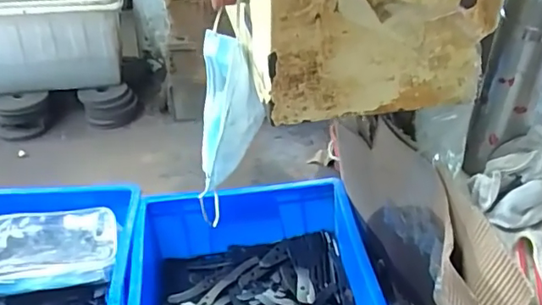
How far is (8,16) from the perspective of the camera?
198.8cm

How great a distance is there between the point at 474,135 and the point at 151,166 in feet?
5.061

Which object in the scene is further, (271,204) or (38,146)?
(38,146)

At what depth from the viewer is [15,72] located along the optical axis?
83.44 inches

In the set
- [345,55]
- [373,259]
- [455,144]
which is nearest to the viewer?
[345,55]

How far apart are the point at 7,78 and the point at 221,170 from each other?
6.120 feet

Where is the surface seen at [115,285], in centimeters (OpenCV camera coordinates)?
(-18.2, 15.7, 66.4)

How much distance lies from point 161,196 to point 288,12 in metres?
0.473

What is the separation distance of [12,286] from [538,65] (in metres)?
0.683

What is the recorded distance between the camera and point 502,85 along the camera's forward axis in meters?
0.560

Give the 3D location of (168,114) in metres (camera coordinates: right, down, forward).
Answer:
(-0.424, -0.158, 2.308)

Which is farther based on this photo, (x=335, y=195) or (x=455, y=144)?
(x=335, y=195)

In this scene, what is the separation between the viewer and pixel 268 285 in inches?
29.96

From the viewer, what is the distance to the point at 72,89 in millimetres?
2219

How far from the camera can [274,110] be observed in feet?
1.491

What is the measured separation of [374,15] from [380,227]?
1.214 feet

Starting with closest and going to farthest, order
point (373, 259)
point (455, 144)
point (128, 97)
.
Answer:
point (455, 144) < point (373, 259) < point (128, 97)

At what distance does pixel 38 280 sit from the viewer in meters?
0.735

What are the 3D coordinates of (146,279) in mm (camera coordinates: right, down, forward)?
(-182, 185, 821)

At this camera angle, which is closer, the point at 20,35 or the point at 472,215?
the point at 472,215

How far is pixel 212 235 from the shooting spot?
0.843 metres

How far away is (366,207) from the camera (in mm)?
740

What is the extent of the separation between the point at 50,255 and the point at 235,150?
351mm
